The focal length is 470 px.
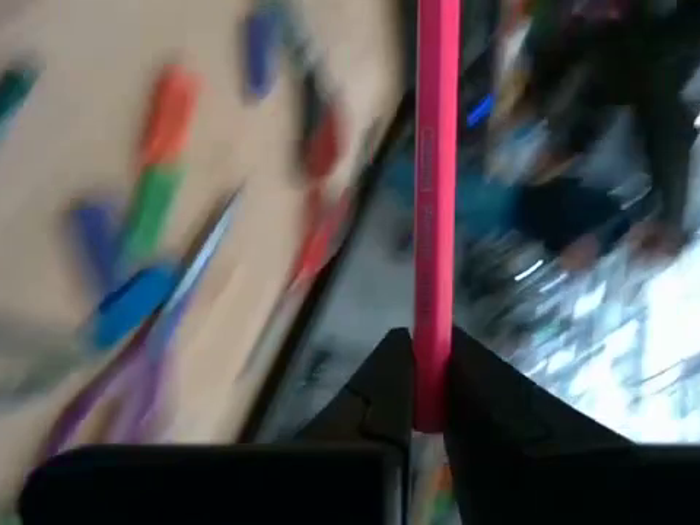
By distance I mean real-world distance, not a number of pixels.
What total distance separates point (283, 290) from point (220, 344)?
86mm

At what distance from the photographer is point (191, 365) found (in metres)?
0.31

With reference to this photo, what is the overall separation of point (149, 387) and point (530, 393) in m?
0.24

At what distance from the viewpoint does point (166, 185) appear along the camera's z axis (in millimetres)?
247

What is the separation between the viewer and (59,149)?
0.643 feet

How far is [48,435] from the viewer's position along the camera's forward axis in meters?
0.22

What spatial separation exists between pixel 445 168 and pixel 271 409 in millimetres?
349

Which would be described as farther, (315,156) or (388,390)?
(315,156)

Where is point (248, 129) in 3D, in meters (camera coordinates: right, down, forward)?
(-0.066, -0.087, 0.313)

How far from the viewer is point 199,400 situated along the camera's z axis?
0.32 m

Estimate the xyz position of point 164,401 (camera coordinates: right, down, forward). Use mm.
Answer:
(-110, 83, 285)

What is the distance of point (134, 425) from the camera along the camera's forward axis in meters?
0.26

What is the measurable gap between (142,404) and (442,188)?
235 mm

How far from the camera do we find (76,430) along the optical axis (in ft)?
0.76

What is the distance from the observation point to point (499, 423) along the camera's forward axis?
6.3cm

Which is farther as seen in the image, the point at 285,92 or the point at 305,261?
the point at 305,261

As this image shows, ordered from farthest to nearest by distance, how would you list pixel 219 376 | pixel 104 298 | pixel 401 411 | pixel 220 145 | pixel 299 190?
pixel 299 190, pixel 219 376, pixel 220 145, pixel 104 298, pixel 401 411

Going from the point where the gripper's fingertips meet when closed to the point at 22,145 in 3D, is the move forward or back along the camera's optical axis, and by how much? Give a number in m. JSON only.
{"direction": "forward", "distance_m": 0.074}

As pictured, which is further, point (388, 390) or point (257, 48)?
point (257, 48)

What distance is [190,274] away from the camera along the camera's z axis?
276 millimetres

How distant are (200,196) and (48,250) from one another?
9.5cm

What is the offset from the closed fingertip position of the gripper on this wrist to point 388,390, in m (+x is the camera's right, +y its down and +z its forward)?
(-0.011, 0.001, -0.036)

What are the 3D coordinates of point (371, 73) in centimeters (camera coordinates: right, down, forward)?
(2.2, -19.4, 48.6)

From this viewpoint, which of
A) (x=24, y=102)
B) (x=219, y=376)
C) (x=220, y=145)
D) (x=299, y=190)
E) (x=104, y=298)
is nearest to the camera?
(x=24, y=102)

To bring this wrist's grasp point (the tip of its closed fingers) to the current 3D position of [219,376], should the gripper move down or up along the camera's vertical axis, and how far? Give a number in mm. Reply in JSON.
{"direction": "down", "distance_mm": 62}

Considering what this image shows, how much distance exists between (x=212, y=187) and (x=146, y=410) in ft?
0.43

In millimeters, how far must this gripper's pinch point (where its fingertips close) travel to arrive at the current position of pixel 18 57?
177
